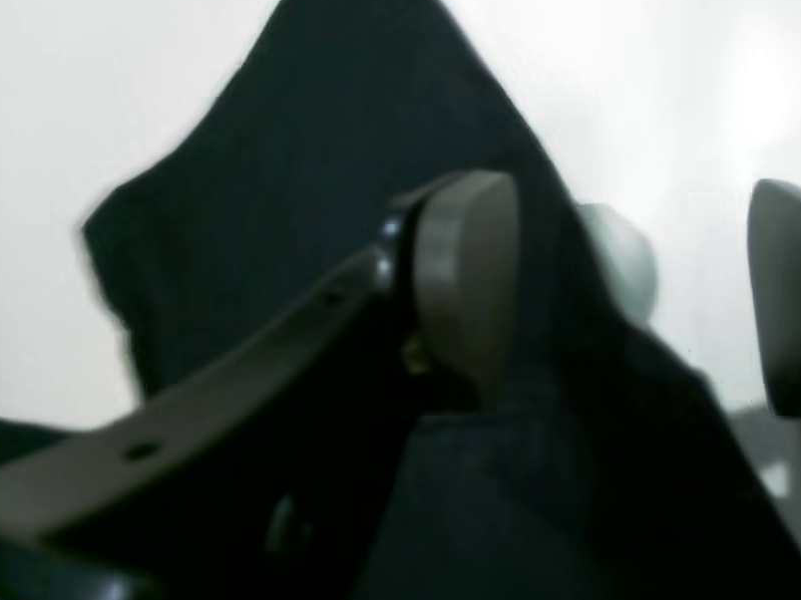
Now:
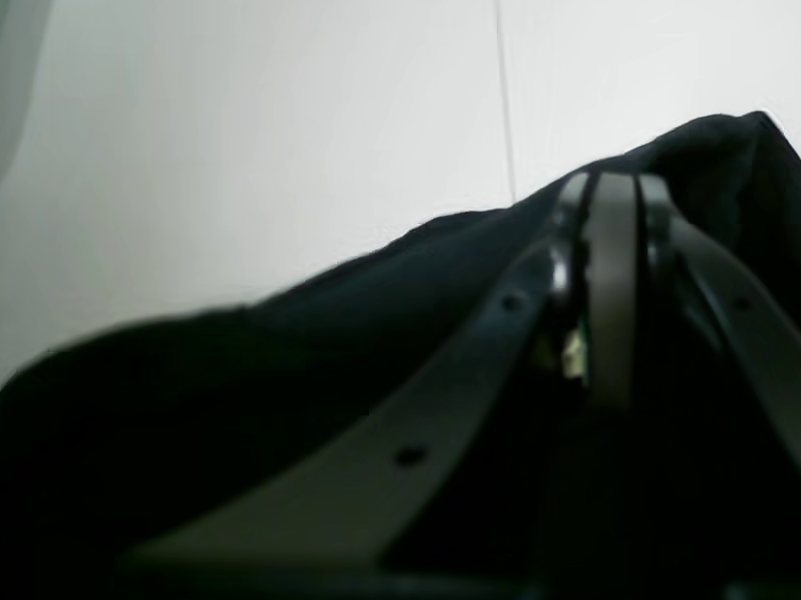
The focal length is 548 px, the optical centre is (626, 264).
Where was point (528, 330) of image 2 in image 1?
on the gripper
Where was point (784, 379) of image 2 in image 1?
on the gripper
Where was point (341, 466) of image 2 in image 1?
on the gripper
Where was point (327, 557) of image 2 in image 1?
on the gripper
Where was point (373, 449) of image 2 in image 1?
on the gripper
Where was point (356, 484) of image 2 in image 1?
on the gripper
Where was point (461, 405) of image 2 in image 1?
on the gripper
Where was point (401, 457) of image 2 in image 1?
on the gripper
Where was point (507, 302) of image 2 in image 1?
on the gripper
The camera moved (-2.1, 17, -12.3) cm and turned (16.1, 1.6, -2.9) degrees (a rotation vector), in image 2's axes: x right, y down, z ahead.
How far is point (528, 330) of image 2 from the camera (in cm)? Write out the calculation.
Match in image 1: it moves with the camera, so can't triangulate
Depth by eye ≈ 8.1 cm
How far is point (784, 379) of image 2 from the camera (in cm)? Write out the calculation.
Match in image 1: it moves with the camera, so can't triangulate
Depth by eye ≈ 7.1 cm
